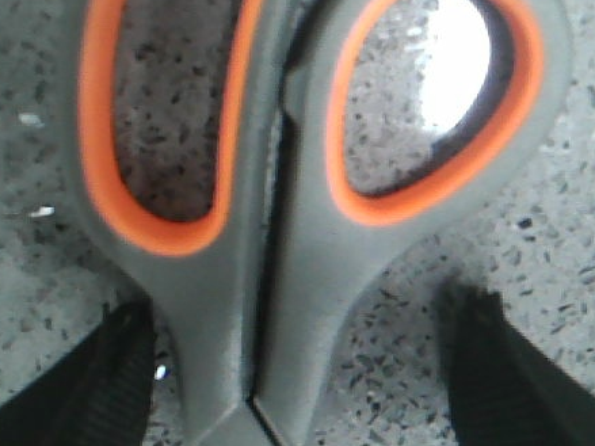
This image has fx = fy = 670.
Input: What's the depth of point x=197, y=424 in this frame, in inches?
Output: 4.9
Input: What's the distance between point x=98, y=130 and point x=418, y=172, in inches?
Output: 2.2
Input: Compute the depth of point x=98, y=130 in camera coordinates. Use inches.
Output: 4.2
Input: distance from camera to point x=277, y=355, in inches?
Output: 4.7
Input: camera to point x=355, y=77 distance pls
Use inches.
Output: 4.4
